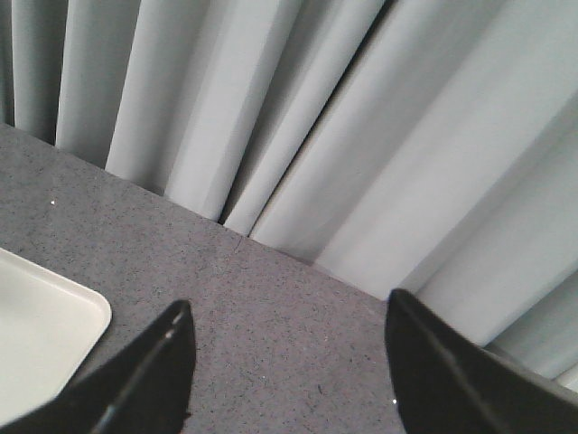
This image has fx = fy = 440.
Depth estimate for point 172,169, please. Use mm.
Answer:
671 mm
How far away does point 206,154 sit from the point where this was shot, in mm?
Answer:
615 mm
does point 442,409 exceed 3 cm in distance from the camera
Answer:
yes
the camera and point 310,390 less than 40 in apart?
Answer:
yes
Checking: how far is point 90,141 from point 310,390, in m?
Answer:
0.486 m
